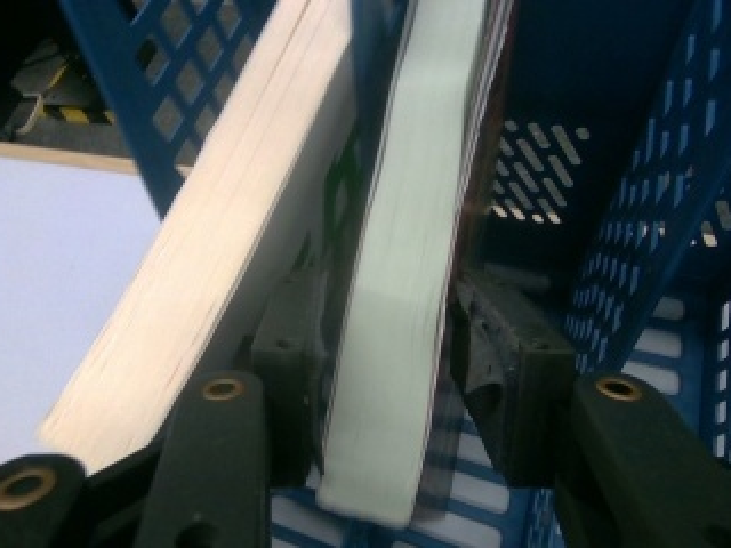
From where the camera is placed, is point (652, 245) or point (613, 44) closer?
point (652, 245)

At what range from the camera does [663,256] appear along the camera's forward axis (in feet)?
0.451

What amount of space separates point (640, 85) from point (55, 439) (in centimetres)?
22.6

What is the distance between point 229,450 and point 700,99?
0.486 feet

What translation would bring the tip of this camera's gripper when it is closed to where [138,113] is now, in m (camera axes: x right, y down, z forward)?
(-0.079, -0.060, 0.048)

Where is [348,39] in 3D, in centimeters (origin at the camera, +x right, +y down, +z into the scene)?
(-0.4, -5.3, 11.3)

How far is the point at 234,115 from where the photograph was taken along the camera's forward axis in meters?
0.103

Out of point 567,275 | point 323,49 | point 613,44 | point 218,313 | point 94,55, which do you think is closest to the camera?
point 218,313

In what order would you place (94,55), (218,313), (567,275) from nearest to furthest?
(218,313), (94,55), (567,275)

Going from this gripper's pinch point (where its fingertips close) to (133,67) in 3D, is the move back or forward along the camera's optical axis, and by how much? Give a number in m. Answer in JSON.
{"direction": "forward", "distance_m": 0.043}

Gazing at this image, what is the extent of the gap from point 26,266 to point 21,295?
0.098 ft

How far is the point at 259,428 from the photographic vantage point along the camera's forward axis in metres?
0.060

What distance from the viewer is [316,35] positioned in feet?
0.370

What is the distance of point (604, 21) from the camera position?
0.604 feet

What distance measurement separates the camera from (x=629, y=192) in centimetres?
20.9

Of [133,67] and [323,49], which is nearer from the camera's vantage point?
[323,49]

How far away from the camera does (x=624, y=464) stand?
0.057m

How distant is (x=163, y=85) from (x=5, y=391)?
1.120 ft

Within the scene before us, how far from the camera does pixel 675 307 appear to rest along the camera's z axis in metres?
0.324

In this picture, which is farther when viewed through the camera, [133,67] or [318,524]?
[318,524]

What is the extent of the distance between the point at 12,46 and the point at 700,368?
190.1 cm

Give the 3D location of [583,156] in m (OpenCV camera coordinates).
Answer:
(0.107, -0.058, 0.247)

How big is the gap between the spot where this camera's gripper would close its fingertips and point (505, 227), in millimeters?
230

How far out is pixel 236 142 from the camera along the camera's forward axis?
0.100 metres

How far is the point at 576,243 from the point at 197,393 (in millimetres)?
295

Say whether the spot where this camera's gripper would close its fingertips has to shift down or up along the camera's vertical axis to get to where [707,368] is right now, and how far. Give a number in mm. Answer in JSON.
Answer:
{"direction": "down", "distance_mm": 49}

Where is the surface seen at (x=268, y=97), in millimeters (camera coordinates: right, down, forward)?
(-21, -38, 105)
